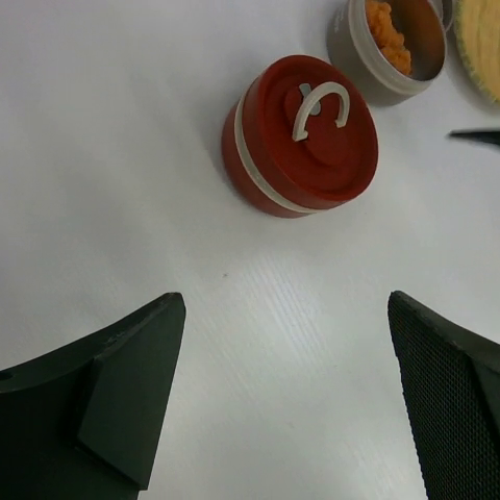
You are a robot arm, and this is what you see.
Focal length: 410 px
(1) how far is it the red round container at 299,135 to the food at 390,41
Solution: ~20.1 cm
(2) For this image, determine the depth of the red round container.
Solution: ~28.9 cm
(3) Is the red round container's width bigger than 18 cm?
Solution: No
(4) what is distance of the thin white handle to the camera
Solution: ~28.7 cm
